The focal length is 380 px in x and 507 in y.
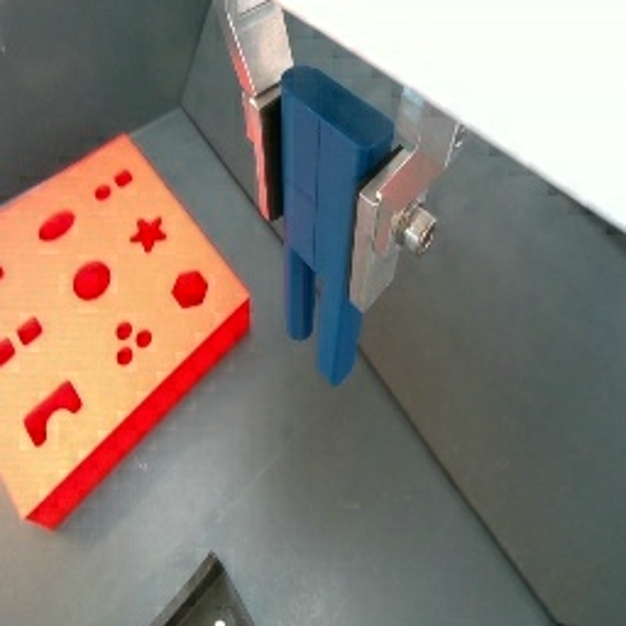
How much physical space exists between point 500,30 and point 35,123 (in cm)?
53.7

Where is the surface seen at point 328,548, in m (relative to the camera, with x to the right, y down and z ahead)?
(0.021, 0.162, 0.348)

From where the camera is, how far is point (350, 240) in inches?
4.80

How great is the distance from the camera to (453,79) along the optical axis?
6.6 centimetres

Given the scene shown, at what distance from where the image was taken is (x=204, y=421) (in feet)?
1.25

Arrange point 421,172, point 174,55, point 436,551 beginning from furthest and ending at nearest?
point 174,55, point 436,551, point 421,172

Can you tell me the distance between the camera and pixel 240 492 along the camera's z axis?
35.8 centimetres

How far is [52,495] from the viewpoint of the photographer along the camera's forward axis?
0.30 meters

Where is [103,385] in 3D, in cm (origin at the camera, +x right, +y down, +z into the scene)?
(-17.7, 4.8, 33.3)

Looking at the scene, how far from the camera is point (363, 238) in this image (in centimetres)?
11.1

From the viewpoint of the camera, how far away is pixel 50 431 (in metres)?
0.31

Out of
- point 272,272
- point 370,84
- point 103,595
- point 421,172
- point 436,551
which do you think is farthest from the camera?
point 272,272

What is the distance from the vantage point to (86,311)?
35.8cm

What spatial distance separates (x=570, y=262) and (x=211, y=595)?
0.37 metres

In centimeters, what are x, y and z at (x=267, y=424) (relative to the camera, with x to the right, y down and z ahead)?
(-3.8, 8.5, 38.6)

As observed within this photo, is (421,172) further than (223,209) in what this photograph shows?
No

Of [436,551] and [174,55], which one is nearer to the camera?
[436,551]

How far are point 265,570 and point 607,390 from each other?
0.31 m

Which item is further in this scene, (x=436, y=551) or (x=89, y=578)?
(x=436, y=551)

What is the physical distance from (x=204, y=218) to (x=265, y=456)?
237 mm

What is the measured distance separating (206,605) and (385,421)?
0.688 feet

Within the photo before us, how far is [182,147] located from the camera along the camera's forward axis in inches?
20.50

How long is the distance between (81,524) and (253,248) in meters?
0.28
